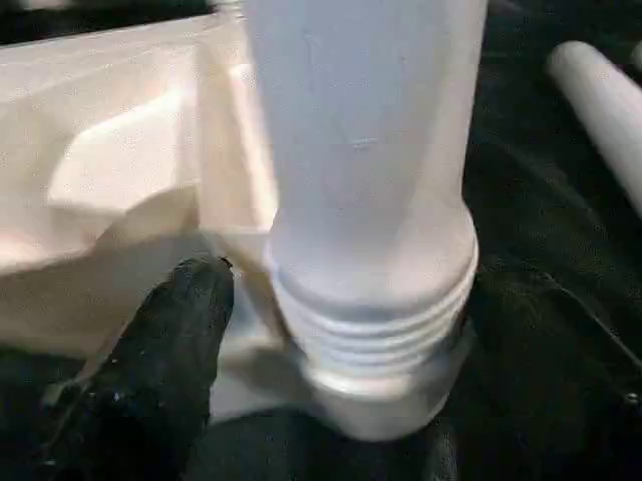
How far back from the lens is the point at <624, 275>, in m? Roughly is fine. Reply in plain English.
The camera sees the point at <624, 275> at a depth of 0.19 m.

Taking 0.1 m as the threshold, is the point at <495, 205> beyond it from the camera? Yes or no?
Yes.

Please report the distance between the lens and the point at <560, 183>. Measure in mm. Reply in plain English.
The point at <560, 183> has a depth from the camera of 252 mm.

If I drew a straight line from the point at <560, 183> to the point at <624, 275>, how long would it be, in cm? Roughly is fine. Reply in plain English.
As the crow flies, the point at <560, 183> to the point at <624, 275> is 8 cm.

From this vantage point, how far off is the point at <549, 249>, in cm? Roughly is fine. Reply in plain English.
The point at <549, 249> sits 21 cm from the camera.

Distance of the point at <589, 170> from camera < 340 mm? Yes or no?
Yes.

